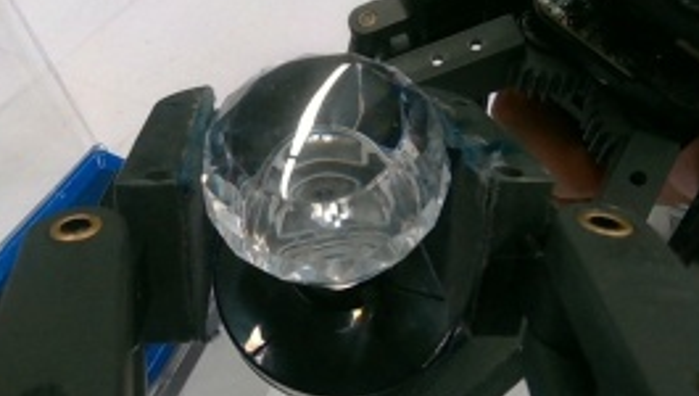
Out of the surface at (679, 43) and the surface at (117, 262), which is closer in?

the surface at (117, 262)

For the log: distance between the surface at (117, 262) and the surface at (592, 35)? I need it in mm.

117 mm

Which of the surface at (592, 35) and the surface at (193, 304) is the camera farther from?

the surface at (592, 35)

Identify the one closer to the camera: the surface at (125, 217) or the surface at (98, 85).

the surface at (125, 217)

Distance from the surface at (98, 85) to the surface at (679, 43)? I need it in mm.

277 mm

